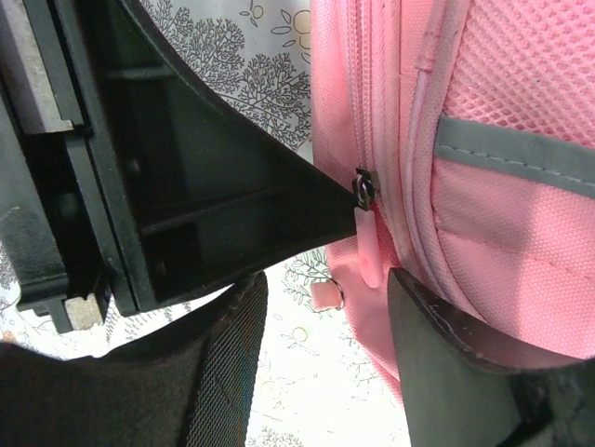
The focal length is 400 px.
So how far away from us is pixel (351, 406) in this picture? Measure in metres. 0.20 m
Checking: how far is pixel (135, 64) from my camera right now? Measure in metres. 0.10 m
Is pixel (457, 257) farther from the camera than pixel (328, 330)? No
